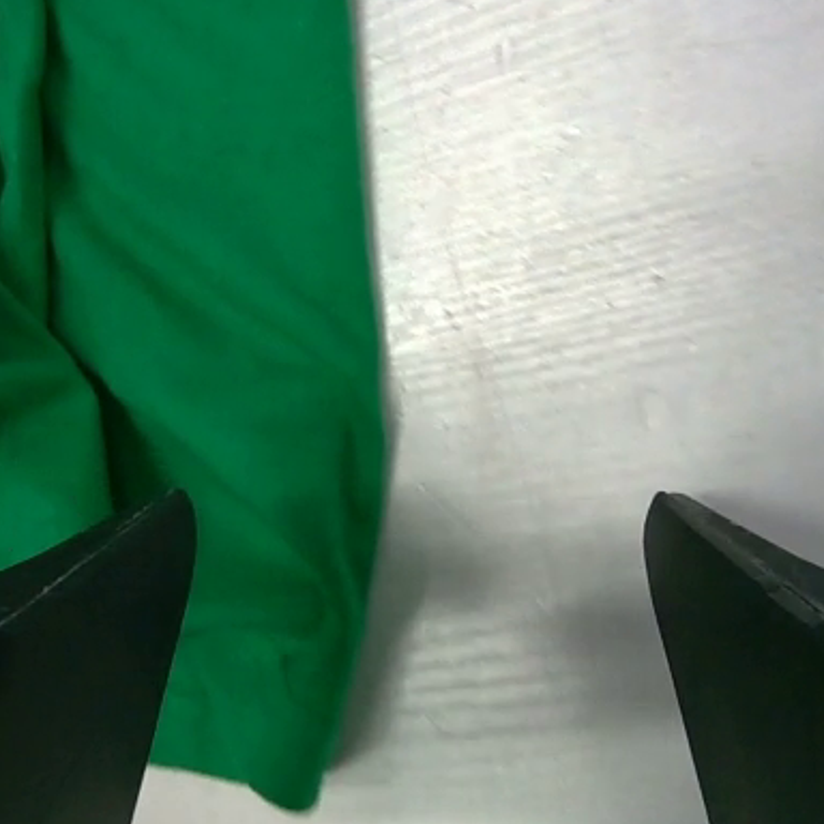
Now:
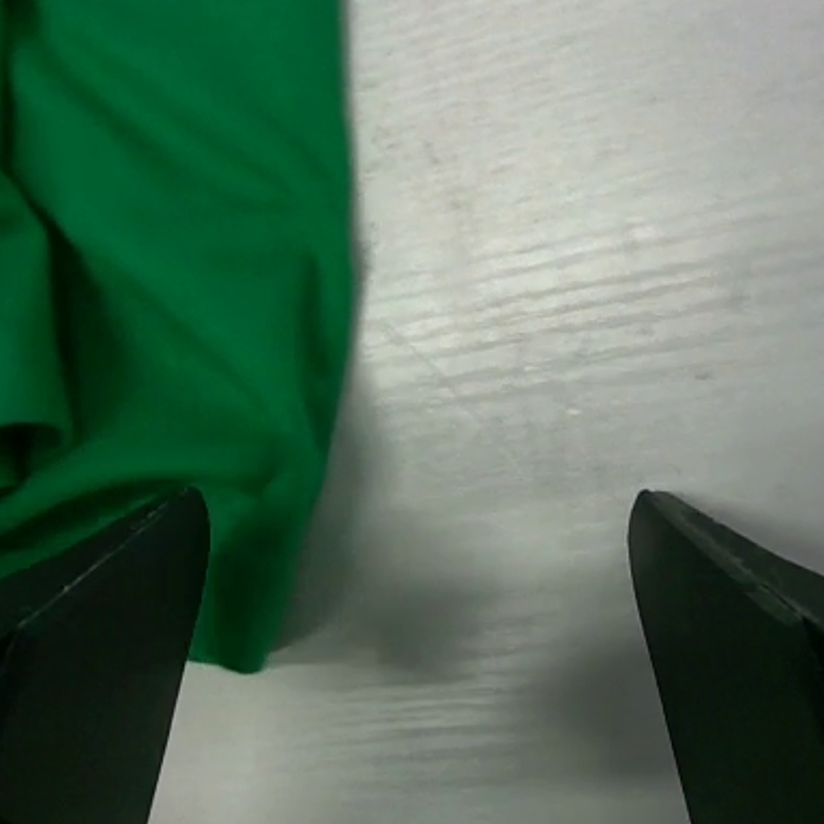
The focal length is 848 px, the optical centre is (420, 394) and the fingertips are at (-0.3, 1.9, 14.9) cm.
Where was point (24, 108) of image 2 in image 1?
[69, 273]
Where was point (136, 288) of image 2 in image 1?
[182, 446]
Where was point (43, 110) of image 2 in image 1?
[88, 276]
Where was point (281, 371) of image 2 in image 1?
[322, 528]
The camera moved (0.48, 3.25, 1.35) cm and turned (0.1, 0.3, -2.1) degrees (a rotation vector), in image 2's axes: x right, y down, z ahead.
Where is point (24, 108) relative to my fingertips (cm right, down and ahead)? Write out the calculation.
Same point in image 1: (69, 273)
Lens distortion: small
Without the rotation = (69, 273) rotated by (-0.1, -0.3, 2.1) degrees = (69, 261)
Disparity in y = 261 - 108 = 153 px
Pixels from centre = 261 - 394 = -133 px
Depth = (focal length * move down - pixels from centre * move ahead) / disparity = (848 * 3.25 - (-133) * 1.35) / 153 = (2756 - (-179.55)) / 153 = 2935.55 / 153 = 19.2 cm
Right of the camera = (x - centre x) * depth / focal length = (24 - 420) * 19.2 / 848 = -9.0 cm
Down from the camera = (y - centre y) * depth / focal length = (108 - 394) * 19.2 / 848 = -6.5 cm
From the fingertips = (right, down, depth) - fingertips = (-9.0, -6.5, 19.2) - (-0.3, 1.9, 14.9) = (-8.7, -8.4, 4.3) cm
Would closing now pinch that exact spot? no
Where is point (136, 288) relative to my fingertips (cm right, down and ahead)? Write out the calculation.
Same point in image 1: (182, 446)
Lens distortion: small
Without the rotation = (182, 446) rotated by (-0.1, -0.3, 2.1) degrees = (175, 439)
Disparity in y = 439 - 288 = 151 px
Pixels from centre = 439 - 394 = 45 px
Depth = (focal length * move down - pixels from centre * move ahead) / disparity = (848 * 3.25 - 45 * 1.35) / 151 = (2756 - 60.75) / 151 = 2695.25 / 151 = 17.8 cm
Right of the camera = (x - centre x) * depth / focal length = (136 - 420) * 17.8 / 848 = -6.0 cm
Down from the camera = (y - centre y) * depth / focal length = (288 - 394) * 17.8 / 848 = -2.2 cm
From the fingertips = (right, down, depth) - fingertips = (-6.0, -2.2, 17.8) - (-0.3, 1.9, 14.9) = (-5.7, -4.1, 2.9) cm
Would closing now pinch that exact spot? no
